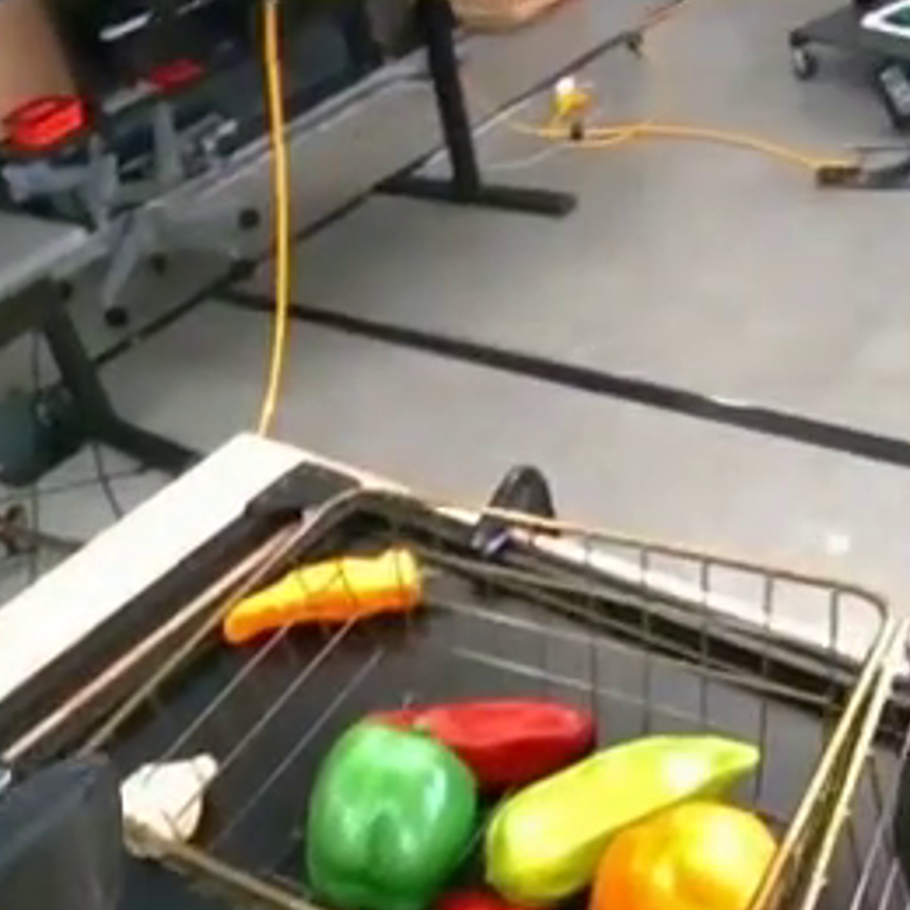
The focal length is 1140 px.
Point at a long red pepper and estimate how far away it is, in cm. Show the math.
Pixel: (488, 733)
Endpoints: (487, 702), (494, 793)
Size in the image = √((494 - 487)² + (793 - 702)²) = 91 px
Physical size ≈ 4.5 cm
Distance from the camera = focal length × physical size / size in the image = 1140 × 4.5 / 91 = 56.4 cm
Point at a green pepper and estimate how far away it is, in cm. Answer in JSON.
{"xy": [393, 817], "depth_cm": 49.6}
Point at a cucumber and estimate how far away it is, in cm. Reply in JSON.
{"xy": [617, 792], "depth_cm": 49.7}
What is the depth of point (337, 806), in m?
0.502
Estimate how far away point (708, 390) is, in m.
2.325
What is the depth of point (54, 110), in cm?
219.6
